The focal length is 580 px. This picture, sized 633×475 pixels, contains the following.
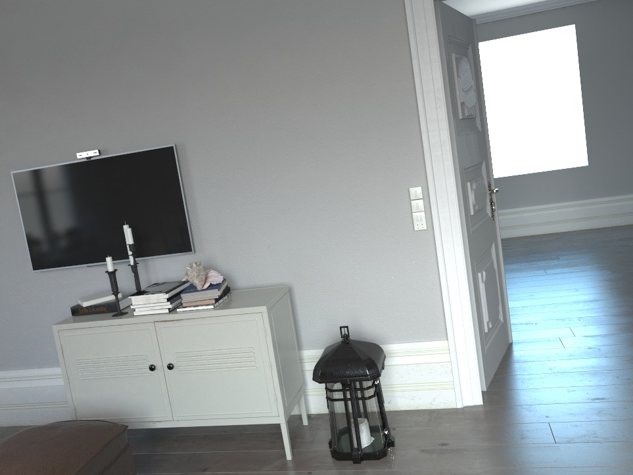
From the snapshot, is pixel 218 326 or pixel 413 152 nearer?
pixel 218 326

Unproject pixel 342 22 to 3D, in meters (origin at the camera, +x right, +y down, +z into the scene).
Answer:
(0.13, -1.07, 2.87)

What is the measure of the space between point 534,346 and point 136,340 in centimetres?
242

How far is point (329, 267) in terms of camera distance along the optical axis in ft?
10.2

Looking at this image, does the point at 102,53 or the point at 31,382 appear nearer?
the point at 102,53

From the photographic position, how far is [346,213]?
9.96ft

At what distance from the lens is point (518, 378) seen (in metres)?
3.28

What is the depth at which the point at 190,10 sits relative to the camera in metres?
3.03

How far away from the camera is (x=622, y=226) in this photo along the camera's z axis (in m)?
6.99

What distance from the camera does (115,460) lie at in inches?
93.4

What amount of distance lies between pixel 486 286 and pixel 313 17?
1.74m

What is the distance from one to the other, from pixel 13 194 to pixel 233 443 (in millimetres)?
1959

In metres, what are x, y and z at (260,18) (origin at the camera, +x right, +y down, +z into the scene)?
(-0.29, -1.12, 2.96)

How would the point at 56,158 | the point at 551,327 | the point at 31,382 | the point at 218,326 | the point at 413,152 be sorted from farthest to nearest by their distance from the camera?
the point at 551,327
the point at 31,382
the point at 56,158
the point at 413,152
the point at 218,326

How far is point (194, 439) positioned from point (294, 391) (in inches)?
26.1

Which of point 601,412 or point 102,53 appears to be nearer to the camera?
point 601,412

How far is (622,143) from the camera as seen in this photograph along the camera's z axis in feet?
22.7

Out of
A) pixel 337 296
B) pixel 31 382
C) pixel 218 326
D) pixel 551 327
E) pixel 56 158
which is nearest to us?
pixel 218 326

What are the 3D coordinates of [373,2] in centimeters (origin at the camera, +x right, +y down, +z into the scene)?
(28, -114, 283)

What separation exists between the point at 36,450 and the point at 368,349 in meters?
1.42

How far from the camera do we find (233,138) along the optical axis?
310 centimetres

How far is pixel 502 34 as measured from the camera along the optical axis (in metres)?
7.01

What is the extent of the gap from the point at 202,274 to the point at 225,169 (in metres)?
0.62
